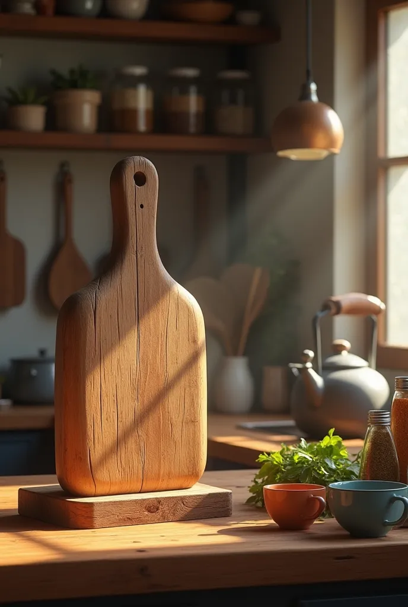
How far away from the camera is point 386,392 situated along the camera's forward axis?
2.86 m

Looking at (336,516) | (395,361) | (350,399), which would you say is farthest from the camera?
(395,361)

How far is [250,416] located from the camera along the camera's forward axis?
3680 mm

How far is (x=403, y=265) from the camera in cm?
343

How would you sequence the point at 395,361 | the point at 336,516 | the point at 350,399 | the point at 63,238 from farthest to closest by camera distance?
the point at 63,238, the point at 395,361, the point at 350,399, the point at 336,516

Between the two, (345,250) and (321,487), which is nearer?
(321,487)

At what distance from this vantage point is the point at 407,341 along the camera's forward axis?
11.1 ft

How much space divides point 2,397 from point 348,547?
2695mm

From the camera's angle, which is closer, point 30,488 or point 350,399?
point 30,488

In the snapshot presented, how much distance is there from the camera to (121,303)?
4.96 ft

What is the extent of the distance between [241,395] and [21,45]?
5.05 feet

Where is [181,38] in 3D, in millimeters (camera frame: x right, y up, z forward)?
(-80, 956, 3809)

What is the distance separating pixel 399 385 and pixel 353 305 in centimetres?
135

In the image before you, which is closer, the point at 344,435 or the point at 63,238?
the point at 344,435

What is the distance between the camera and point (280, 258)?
12.5ft

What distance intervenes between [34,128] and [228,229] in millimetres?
896

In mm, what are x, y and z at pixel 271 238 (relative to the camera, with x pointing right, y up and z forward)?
(245, 236, 3840)

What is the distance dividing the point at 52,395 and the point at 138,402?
7.04ft

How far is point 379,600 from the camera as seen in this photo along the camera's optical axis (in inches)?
52.4

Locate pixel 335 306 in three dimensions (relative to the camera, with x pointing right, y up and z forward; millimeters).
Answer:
(361, -7, 2904)

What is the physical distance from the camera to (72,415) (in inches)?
57.6

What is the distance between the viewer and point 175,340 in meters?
1.56

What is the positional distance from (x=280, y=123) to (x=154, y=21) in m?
1.06
